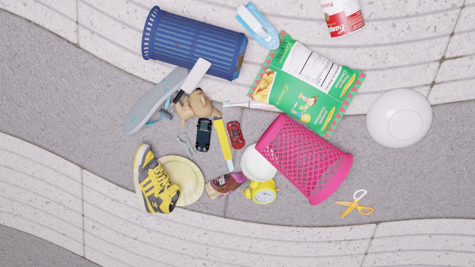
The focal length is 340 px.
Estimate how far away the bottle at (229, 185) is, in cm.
107.5
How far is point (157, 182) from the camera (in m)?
0.996
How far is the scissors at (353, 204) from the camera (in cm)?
108.6
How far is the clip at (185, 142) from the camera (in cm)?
106.2
